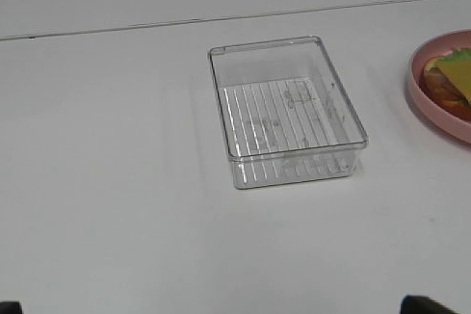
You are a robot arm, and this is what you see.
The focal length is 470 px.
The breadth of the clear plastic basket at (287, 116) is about 0.146 m.
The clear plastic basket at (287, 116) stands 0.045 m high.
